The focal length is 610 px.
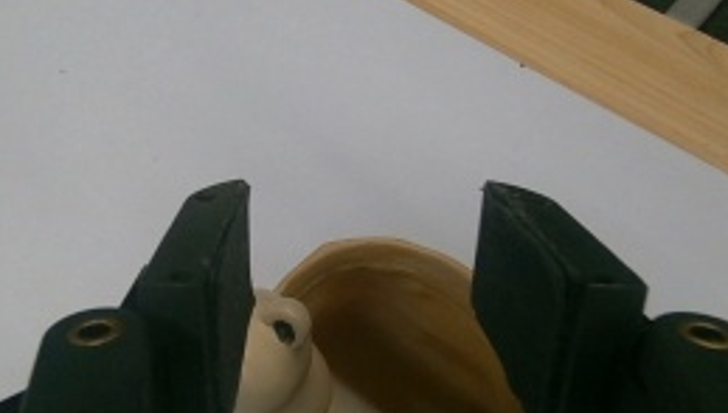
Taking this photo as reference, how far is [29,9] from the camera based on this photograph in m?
0.309

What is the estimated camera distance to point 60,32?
0.302 meters

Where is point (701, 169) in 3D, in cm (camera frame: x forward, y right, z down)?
(27.5, 14.5, -1.6)

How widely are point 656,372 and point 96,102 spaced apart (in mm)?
272

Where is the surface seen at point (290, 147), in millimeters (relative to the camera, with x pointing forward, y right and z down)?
(272, -33, -26)

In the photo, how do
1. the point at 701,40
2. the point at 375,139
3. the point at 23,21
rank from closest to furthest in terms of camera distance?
the point at 375,139 → the point at 23,21 → the point at 701,40

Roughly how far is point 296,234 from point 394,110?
0.255 feet

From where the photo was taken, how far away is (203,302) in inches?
2.89

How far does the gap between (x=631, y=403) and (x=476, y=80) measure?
0.237 metres

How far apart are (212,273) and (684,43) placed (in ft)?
1.115

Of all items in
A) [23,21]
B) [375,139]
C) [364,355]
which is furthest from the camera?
[23,21]

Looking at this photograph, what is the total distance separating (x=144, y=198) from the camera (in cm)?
25.5

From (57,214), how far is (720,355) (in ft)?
0.811

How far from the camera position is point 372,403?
209 mm

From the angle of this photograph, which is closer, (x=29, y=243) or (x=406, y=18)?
(x=29, y=243)

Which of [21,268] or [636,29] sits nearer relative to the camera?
[21,268]

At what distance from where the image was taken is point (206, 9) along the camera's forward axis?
0.313 m

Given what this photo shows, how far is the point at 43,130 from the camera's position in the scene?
271 millimetres

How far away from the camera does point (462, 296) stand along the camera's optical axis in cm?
16.6

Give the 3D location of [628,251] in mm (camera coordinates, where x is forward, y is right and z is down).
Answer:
(252, 105, 18)

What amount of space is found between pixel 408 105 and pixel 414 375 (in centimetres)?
13.0

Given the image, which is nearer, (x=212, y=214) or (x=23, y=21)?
(x=212, y=214)

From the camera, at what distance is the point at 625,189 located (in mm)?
268
